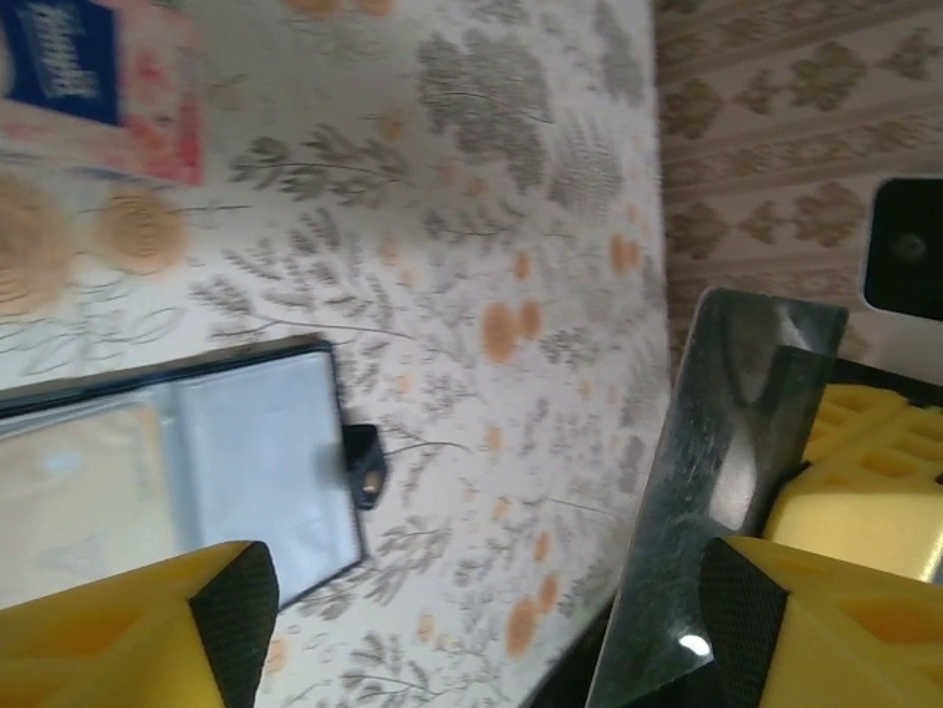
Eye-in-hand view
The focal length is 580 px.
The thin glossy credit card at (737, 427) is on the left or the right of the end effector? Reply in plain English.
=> That's right.
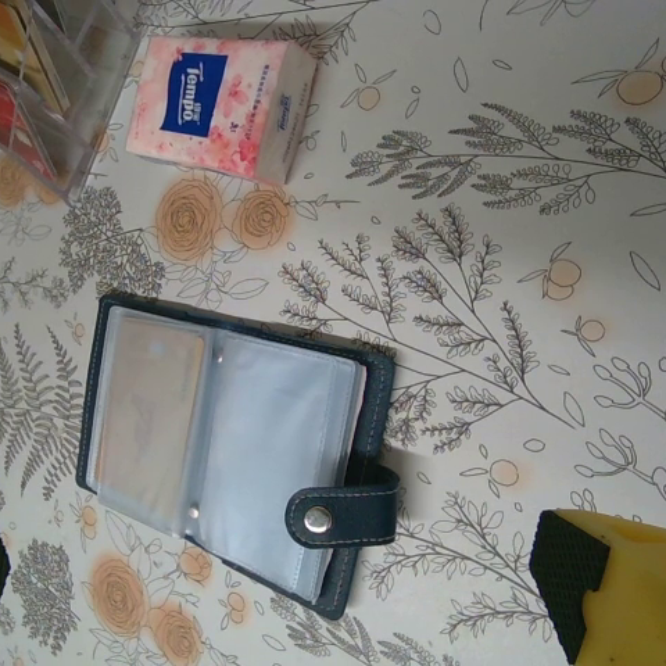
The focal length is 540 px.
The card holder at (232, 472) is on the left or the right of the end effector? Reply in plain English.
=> That's left.
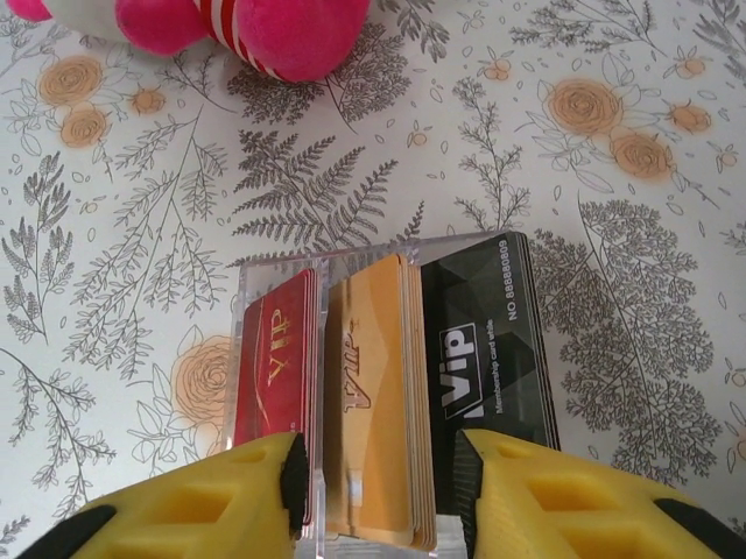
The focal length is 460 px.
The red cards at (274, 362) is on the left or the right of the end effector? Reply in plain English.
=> That's left.
